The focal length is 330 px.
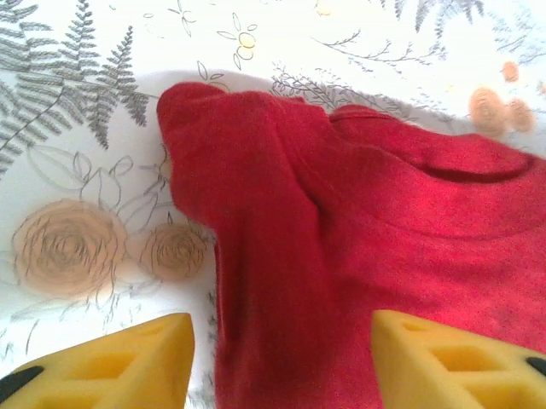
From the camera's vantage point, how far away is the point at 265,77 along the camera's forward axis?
18.2 cm

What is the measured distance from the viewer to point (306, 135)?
0.452ft

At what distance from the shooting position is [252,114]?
0.429 feet

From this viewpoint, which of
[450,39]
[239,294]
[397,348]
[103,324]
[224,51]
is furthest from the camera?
[450,39]

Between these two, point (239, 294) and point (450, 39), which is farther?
point (450, 39)

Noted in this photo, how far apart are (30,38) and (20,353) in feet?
0.419

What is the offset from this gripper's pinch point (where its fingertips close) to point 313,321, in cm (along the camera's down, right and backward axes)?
(0.3, 1.0, -1.4)

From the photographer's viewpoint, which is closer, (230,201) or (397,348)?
(397,348)

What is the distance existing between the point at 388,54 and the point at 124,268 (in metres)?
0.208

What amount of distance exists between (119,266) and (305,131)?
0.097 meters

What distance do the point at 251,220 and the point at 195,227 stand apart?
0.166 ft

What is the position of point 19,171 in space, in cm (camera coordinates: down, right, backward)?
(-1.3, -10.3, -13.2)

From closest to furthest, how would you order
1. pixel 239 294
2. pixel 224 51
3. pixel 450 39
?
pixel 239 294, pixel 224 51, pixel 450 39

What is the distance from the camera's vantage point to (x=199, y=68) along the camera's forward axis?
6.61 inches

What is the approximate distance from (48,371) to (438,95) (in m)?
0.262

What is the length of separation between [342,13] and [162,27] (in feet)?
0.380

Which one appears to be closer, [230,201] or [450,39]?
[230,201]

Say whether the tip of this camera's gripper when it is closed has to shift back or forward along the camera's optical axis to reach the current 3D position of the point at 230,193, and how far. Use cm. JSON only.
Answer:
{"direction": "forward", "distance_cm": 2.4}

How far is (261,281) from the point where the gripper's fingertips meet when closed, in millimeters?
20

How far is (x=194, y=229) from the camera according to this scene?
0.511 feet

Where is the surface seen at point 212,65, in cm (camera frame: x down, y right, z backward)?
(-7.2, -3.3, -17.1)

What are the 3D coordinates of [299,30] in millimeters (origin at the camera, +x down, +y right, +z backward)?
(-104, 14, -196)

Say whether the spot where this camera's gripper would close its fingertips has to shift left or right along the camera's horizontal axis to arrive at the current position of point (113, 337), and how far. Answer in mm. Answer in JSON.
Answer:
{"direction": "left", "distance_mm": 39}

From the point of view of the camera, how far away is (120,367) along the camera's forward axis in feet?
0.239

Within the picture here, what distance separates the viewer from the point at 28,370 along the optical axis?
0.209 feet

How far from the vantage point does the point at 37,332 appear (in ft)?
0.415

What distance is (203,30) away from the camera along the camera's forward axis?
0.172 m
